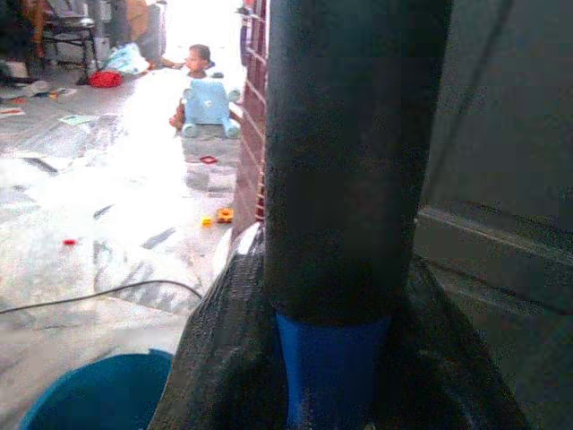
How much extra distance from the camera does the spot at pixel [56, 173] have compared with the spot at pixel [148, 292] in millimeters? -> ~470 mm
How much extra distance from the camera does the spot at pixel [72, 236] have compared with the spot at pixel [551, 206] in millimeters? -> ~798 mm
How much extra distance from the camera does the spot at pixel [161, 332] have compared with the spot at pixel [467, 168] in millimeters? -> ~516 mm
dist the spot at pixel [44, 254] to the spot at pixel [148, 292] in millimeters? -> ~376 mm
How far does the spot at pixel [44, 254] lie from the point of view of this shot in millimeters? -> ~1150 mm
